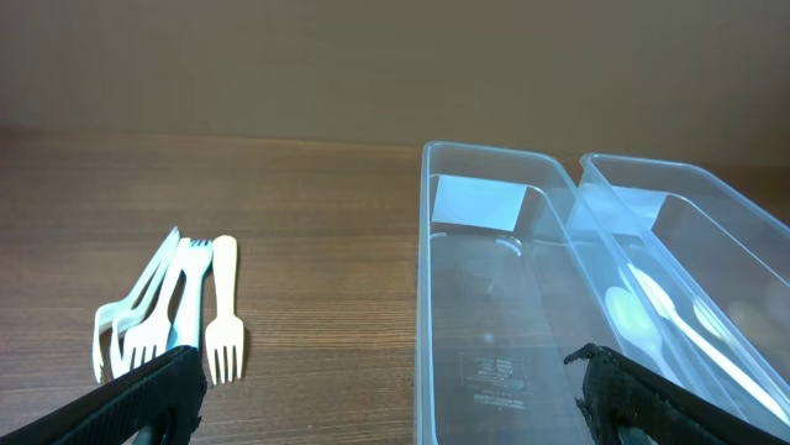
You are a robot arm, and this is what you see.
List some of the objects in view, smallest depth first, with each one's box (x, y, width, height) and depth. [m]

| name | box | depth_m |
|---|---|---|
| white plastic fork | [123, 237, 67, 133] | 0.266 |
| white plastic fork | [110, 239, 69, 139] | 0.279 |
| white plastic fork | [93, 227, 87, 156] | 0.281 |
| white plastic fork | [205, 235, 39, 151] | 0.282 |
| white plastic fork | [168, 240, 44, 109] | 0.291 |
| clear plastic bin | [579, 155, 211, 284] | 0.379 |
| clear plastic bin | [415, 142, 308, 303] | 0.390 |

